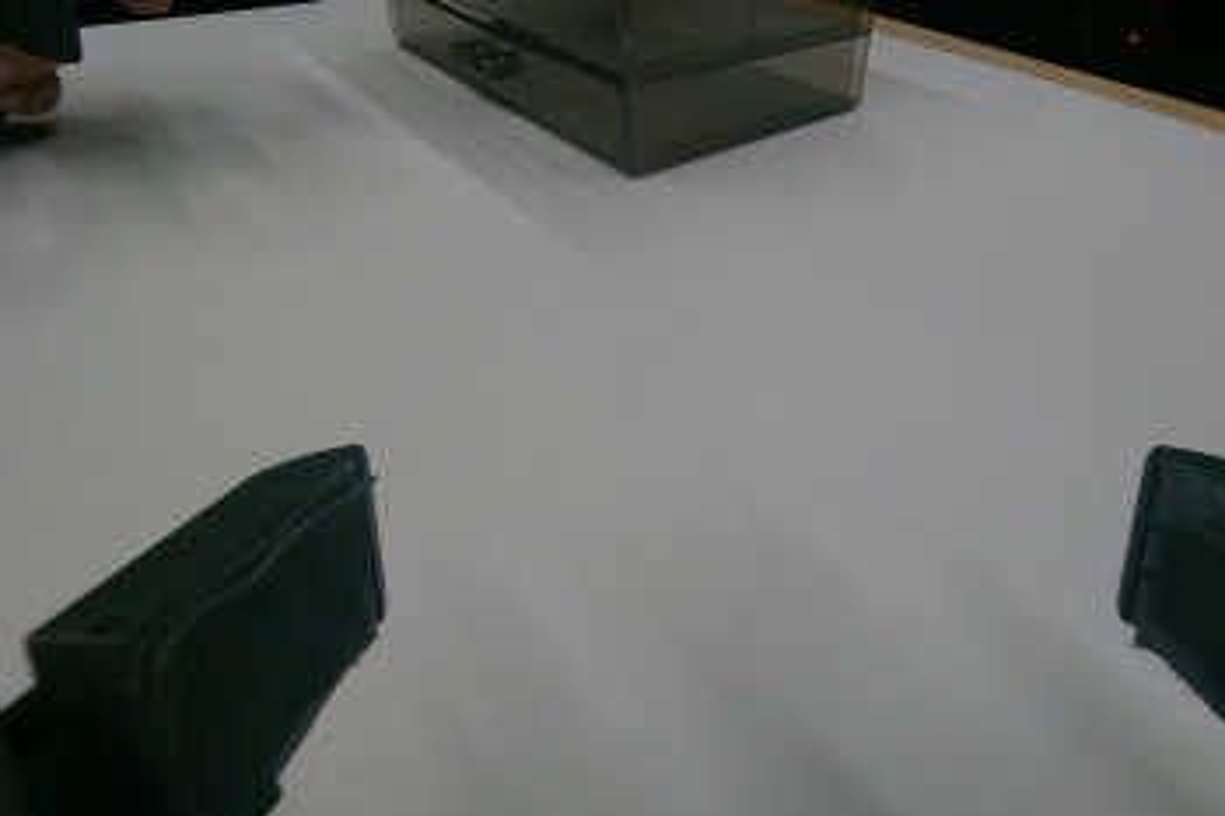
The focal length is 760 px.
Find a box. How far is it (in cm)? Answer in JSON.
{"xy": [663, 78], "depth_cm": 28.3}
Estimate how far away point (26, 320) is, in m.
0.224
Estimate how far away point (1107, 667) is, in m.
0.140
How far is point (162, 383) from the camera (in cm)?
20.2
